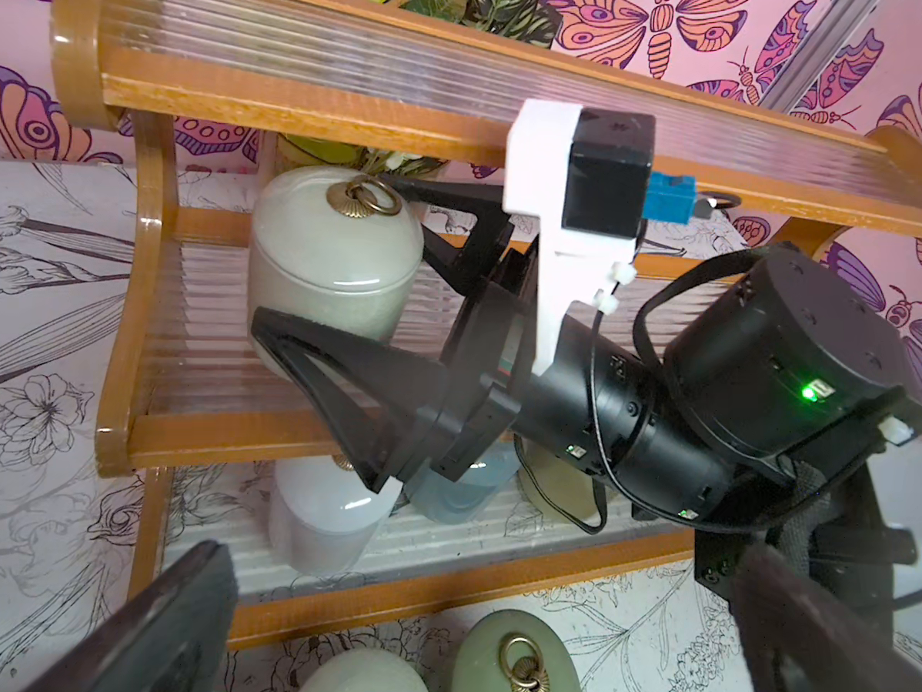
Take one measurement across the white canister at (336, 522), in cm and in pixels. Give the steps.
Physical span ≈ 6.0 cm
Endpoints: (270, 497), (373, 536)
Apparent span = √((373 - 270)² + (536 - 497)²) = 110 px
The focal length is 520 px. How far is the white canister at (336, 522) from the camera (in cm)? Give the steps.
Distance from the camera = focal length × physical span / apparent span = 520 × 6.0 / 110 = 28.4 cm
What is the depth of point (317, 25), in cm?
21.2
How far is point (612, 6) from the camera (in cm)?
63.8
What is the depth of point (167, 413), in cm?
22.5
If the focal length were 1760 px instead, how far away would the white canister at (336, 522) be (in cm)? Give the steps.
Distance from the camera = focal length × physical span / apparent span = 1760 × 6.0 / 110 = 96.0 cm
